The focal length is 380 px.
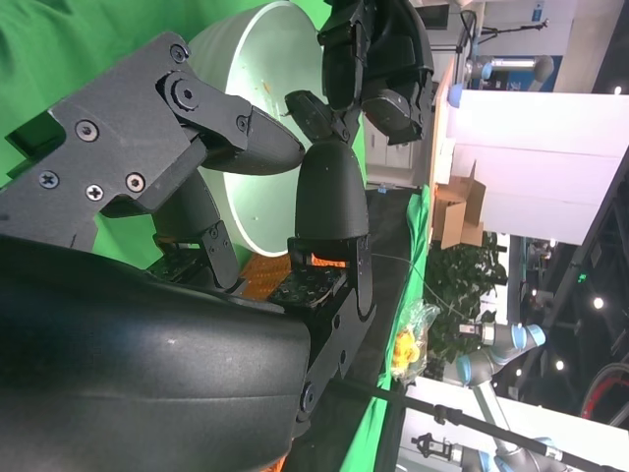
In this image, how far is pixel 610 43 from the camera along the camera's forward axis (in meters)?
3.703

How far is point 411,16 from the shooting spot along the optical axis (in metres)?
0.271

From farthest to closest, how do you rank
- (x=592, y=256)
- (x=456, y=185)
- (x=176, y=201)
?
(x=592, y=256) → (x=456, y=185) → (x=176, y=201)

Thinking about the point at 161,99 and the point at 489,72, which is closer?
the point at 161,99

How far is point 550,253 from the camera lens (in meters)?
5.485

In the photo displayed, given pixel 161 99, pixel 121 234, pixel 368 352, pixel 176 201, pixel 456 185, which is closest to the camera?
pixel 161 99

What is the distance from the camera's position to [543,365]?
549.7 centimetres

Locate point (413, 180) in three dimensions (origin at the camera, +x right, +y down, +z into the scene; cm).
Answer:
(60.4, -34.8, 244.0)

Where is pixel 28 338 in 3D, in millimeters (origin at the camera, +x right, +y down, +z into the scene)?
(-46, 17, 60)

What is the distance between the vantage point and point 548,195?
2.519m

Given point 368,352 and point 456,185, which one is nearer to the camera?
point 368,352

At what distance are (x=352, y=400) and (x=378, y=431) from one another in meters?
0.182

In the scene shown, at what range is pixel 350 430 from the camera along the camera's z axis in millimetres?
905

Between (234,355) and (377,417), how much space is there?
1.063m

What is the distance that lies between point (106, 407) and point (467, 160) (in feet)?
9.036

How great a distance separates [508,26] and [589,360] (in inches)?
180.53

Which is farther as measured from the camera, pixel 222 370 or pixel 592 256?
pixel 592 256

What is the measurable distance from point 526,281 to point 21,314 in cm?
643.2

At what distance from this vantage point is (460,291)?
4.583m

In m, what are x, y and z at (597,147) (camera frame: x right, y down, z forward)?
(1.633, -0.516, 2.216)

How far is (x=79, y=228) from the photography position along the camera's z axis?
86 millimetres

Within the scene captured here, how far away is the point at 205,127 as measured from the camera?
115mm

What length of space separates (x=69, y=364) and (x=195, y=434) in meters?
0.030
